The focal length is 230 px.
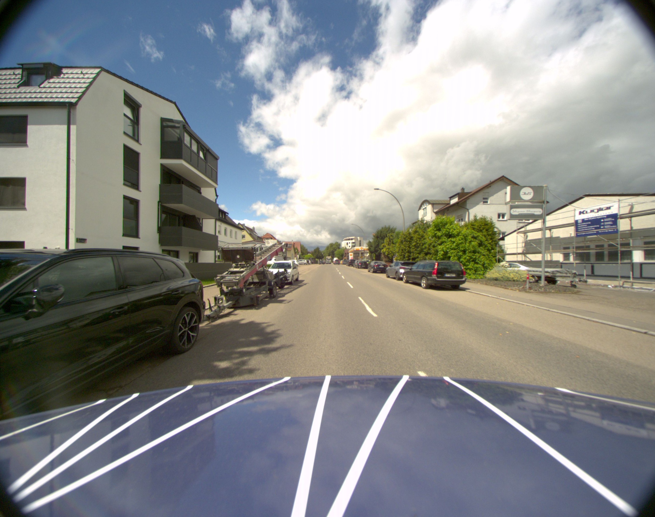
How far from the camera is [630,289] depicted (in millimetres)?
13766

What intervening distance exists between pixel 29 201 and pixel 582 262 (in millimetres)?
33059

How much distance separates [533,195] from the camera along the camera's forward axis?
11.1m

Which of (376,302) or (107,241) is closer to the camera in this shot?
(376,302)

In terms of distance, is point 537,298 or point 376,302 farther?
point 537,298

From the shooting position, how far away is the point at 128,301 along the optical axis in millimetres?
2987

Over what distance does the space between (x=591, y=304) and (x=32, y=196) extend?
23.0 m

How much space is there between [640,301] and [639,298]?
172 centimetres

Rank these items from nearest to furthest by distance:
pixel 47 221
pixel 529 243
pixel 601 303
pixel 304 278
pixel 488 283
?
pixel 601 303 → pixel 47 221 → pixel 488 283 → pixel 304 278 → pixel 529 243

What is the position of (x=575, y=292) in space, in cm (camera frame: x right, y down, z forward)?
(1199, 153, 1120)

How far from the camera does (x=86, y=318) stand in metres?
2.32

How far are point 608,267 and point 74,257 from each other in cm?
3074

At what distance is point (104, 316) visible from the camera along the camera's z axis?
2.56 m

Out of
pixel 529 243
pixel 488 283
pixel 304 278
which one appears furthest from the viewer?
pixel 529 243

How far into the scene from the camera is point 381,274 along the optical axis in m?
24.4

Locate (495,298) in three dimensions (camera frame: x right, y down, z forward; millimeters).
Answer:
(6943, 1546, 9602)

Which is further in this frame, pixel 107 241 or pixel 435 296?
pixel 107 241

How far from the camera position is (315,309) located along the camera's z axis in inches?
307

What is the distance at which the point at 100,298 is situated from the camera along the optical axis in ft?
8.57

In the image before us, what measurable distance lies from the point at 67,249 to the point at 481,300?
17.5 metres

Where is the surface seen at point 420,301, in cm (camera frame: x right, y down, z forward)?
(360, 157, 899)

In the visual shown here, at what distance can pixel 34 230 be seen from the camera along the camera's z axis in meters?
10.0

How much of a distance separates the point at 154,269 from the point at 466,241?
58.6 ft
